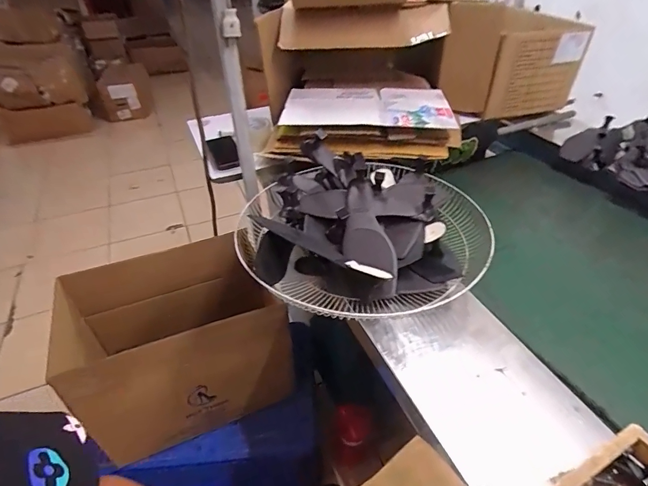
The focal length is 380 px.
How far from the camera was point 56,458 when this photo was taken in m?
0.30

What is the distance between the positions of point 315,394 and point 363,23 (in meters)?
1.00

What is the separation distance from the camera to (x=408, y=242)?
24.59 inches

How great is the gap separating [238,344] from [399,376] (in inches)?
15.91

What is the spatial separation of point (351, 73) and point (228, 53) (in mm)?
601

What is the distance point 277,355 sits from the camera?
878 mm

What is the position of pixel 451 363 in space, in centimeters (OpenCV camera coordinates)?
(17.8, 16.8, 52.5)

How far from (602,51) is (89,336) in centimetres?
233.9

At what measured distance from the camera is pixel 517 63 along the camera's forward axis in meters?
1.02

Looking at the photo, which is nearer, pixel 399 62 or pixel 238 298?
pixel 238 298

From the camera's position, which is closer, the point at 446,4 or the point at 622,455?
the point at 622,455

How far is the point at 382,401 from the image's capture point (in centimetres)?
93.3

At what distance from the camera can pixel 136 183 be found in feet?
7.96

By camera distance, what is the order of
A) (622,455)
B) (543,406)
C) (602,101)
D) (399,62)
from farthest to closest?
(602,101), (399,62), (543,406), (622,455)

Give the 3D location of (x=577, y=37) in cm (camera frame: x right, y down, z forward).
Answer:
(68.6, -55.7, 101.6)

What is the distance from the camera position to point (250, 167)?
3.024 feet

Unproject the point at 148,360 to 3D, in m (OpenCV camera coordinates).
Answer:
(-0.344, 0.230, 0.734)

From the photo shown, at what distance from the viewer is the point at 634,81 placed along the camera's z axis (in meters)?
1.66

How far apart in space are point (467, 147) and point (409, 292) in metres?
0.61

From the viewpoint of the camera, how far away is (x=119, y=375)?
0.73 meters

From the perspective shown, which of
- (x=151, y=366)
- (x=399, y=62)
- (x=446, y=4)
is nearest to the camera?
(x=151, y=366)

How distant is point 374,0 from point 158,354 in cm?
96.2
